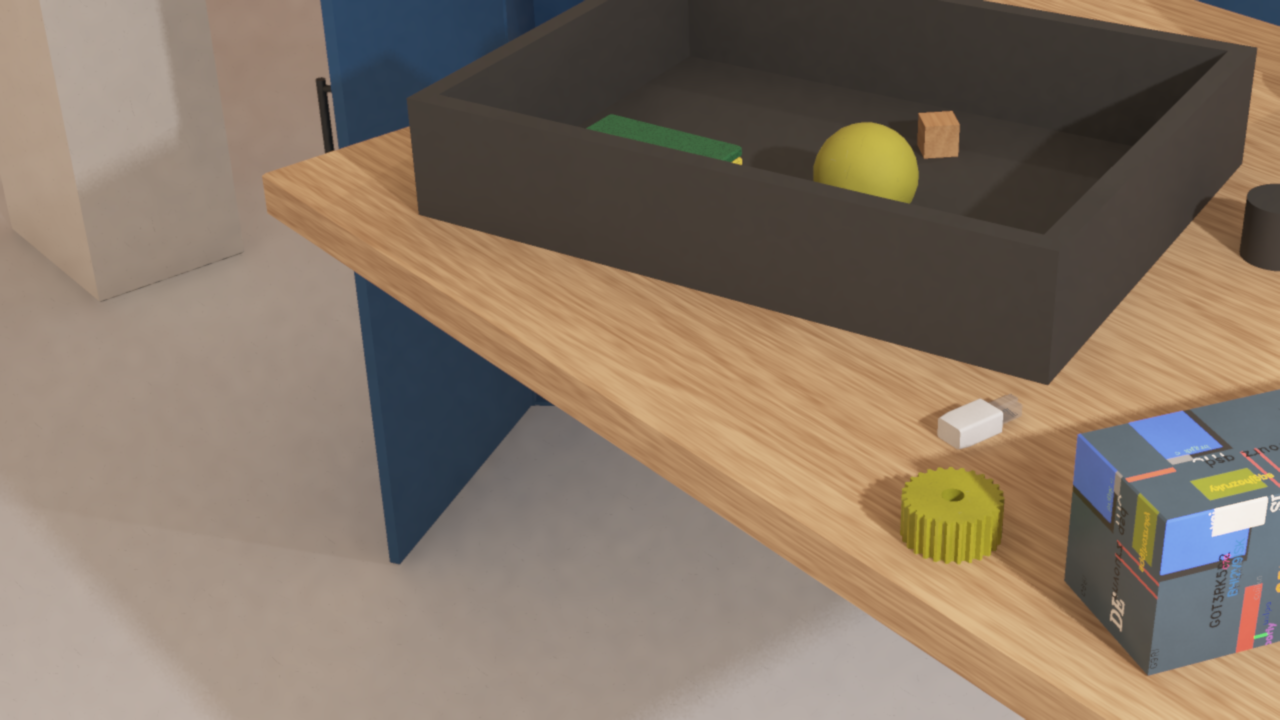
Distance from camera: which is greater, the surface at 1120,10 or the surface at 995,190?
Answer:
The surface at 1120,10.
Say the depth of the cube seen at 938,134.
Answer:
1.193 metres.
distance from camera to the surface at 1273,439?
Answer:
0.783 metres.
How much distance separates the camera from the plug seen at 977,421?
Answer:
0.921 metres.
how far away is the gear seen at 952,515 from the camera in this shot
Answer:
0.840 metres.
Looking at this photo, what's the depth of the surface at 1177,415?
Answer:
0.802 metres.
